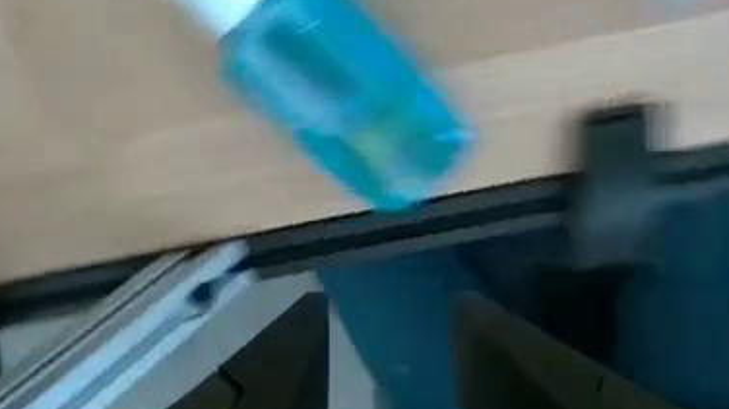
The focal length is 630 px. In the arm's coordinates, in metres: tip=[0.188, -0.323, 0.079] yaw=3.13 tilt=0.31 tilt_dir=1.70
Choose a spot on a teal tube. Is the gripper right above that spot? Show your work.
Teal tube: pixel (324, 70)
Spot straight below the gripper: (356, 115)
Error right in the image ≈ -0.008 m
Error up in the image ≈ 0.012 m
Image right, in the arm's axes = (cos(yaw), sin(yaw)) = (cos(3.13), sin(3.13)) = (-1.000, 0.012)
Image up, in the arm's axes = (-sin(yaw), cos(yaw)) = (-0.012, -1.000)
Move = error right × image right + error up × image up = -0.008 × (-1.000, 0.012) + 0.012 × (-0.012, -1.000) = (0.008, -0.012) m
New position = tip + move = (0.188, -0.323) + (0.008, -0.012) = (0.196, -0.335) m
Distance to move = √(0.008² + (-0.012)²) = 0.014 m
Lined up (within 0.02 m)? 0.014 < 0.02, so yes
